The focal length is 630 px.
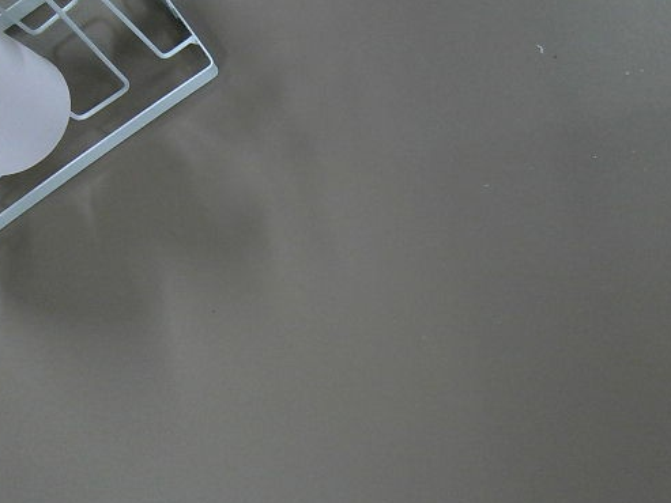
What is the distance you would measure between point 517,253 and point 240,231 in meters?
0.185

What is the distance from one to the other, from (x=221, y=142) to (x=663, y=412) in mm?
337

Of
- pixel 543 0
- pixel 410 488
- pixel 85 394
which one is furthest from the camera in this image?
pixel 543 0

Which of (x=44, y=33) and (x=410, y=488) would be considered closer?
(x=410, y=488)

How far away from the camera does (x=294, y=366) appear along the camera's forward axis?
40.8 cm

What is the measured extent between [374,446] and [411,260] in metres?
0.121

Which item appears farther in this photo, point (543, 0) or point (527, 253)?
point (543, 0)

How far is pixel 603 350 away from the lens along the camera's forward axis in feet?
1.289

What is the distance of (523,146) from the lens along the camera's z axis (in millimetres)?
424

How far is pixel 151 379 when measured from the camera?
0.414 m

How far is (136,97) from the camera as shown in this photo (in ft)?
1.489

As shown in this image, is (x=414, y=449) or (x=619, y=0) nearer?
(x=414, y=449)

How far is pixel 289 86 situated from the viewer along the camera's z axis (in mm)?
447

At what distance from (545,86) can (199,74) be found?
237 mm

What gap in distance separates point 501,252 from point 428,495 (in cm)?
16.0

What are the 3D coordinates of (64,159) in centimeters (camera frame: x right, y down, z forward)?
(-18.9, -6.4, 44.9)

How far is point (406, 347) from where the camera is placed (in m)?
0.404

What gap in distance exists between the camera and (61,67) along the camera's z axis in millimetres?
464

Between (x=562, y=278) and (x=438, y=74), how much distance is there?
0.534ft

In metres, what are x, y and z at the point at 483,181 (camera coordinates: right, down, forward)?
(0.099, -0.047, 0.421)

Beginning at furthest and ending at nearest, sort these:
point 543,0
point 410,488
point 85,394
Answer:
point 543,0 → point 85,394 → point 410,488

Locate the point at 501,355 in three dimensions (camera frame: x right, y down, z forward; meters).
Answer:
(0.105, 0.066, 0.398)

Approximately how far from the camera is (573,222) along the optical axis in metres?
0.411
